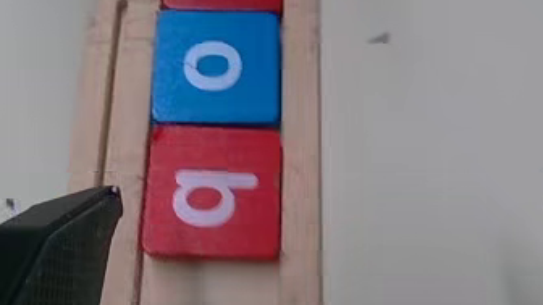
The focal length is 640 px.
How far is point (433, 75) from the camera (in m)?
0.165
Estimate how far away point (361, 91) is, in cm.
16.3
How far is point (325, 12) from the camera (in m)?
0.170
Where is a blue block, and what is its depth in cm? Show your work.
Pixel: (217, 58)
Edges: (156, 66), (280, 69)
Span in pixels = sqrt((280 - 156)**2 + (69 - 66)**2) = 124 px
Real span ~ 2.9 cm
Distance = focal length * real span / span in pixels = 640 * 2.9 / 124 = 15.0 cm
